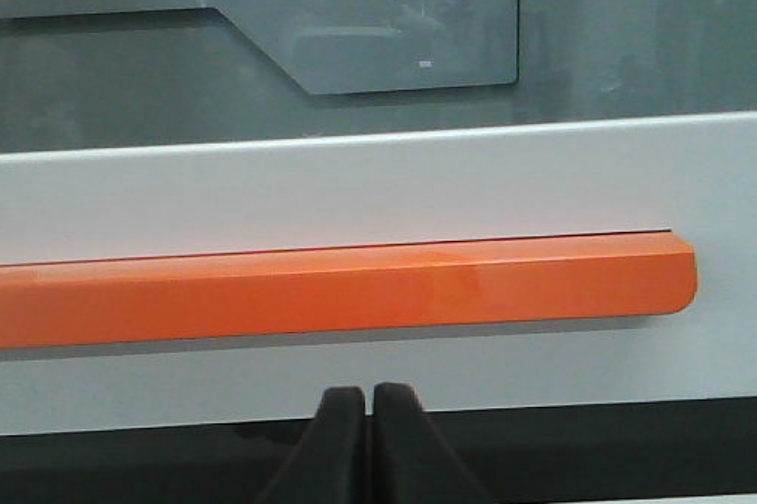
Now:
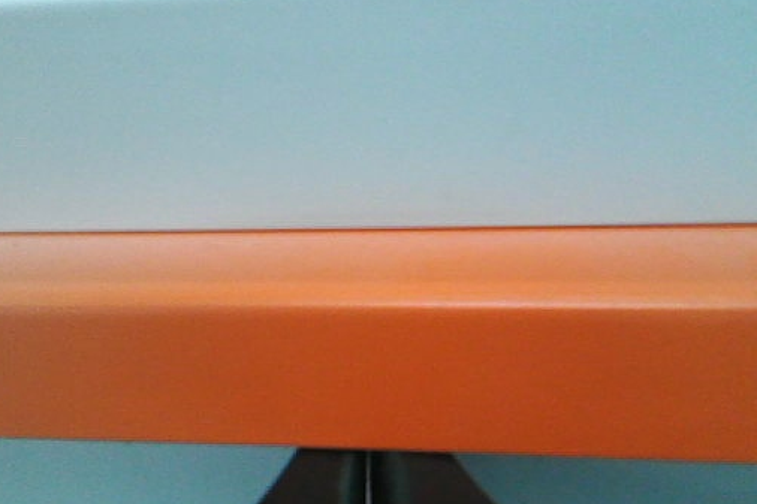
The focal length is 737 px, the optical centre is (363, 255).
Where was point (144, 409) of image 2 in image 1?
[133, 325]
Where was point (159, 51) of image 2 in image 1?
[141, 179]
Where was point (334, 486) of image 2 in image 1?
on the gripper
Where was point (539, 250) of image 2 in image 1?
[299, 256]
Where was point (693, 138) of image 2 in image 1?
[355, 211]
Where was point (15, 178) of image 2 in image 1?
[69, 236]
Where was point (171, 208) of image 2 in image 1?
[142, 247]
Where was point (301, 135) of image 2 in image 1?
[201, 213]
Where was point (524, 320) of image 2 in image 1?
[285, 275]
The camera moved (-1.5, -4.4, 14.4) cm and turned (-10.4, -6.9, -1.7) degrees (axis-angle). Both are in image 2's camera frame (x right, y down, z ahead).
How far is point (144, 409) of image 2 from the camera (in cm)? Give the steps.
In image 1: (133, 325)
Lens distortion: small
With the camera's turn undone = (133, 325) rotated by (10.4, 6.9, 1.7) degrees = (228, 185)
Parallax in y = 185 - 409 = -224 px
Pixels from centre = 185 - 255 = -70 px
Depth = (focal length * move down - pixels from centre * move ahead) / parallax = (737 * (-4.4) - (-70) * 14.4) / (-224) = (-3242.8 - (-1008)) / (-224) = -2234.8 / (-224) = 10.0 cm
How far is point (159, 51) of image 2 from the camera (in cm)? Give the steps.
In image 1: (141, 179)
Lens distortion: small
With the camera's turn undone = (141, 179) rotated by (10.4, 6.9, 1.7) degrees = (233, 38)
Parallax in x = 233 - 159 = 74 px
Pixels from centre = 233 - 363 = -130 px
Depth = (focal length * move right - pixels from centre * move ahead) / parallax = (737 * (-1.5) - (-130) * 14.4) / 74 = (-1105.5 - (-1872)) / 74 = 766.5 / 74 = 10.4 cm
